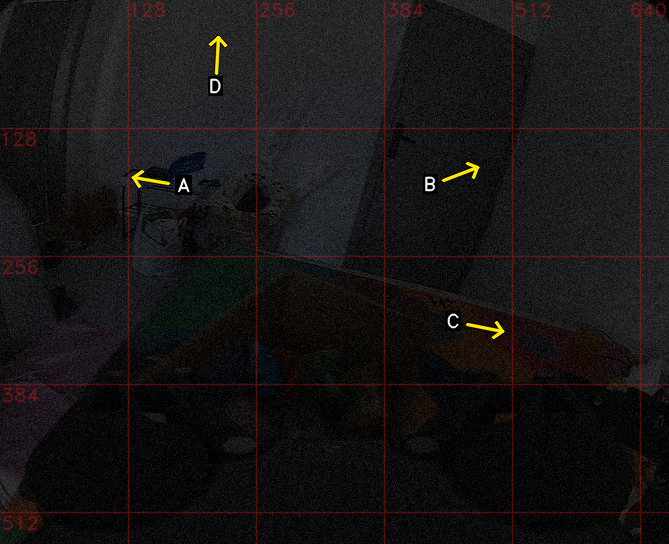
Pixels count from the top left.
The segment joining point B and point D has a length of 6.1 ft.
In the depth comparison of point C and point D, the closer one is point C.
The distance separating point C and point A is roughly 7.0 ft.
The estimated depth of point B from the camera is 5.7 ft.
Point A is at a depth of 5.4 ft.
